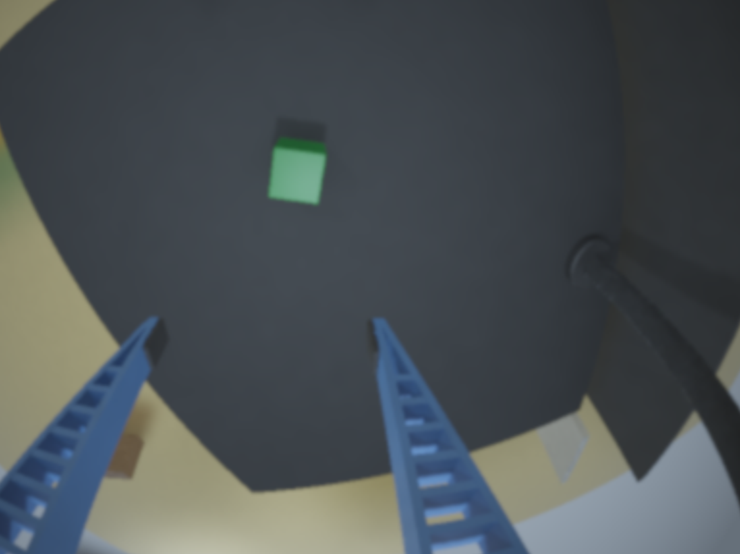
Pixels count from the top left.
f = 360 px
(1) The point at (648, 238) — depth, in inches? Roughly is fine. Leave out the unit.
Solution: 19
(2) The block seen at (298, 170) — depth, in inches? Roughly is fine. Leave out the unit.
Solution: 13
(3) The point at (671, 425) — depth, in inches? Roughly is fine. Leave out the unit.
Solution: 18
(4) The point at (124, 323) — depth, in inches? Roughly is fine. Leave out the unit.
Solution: 18
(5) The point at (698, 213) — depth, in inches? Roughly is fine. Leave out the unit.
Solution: 14
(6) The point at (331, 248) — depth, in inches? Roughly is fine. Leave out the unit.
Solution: 17
